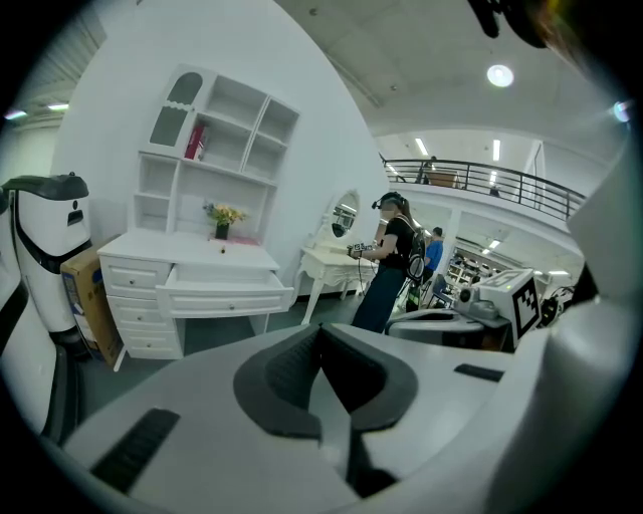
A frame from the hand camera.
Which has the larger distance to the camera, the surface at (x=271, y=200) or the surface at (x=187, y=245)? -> It would be the surface at (x=271, y=200).
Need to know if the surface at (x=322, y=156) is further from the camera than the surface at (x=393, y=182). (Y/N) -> N
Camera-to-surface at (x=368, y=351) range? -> About 0.2 feet from the camera.
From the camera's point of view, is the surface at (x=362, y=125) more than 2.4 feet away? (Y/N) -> Y
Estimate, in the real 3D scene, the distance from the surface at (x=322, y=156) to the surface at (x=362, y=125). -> The distance is about 2.8 feet.
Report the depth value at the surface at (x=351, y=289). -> Depth: 8.5 feet.
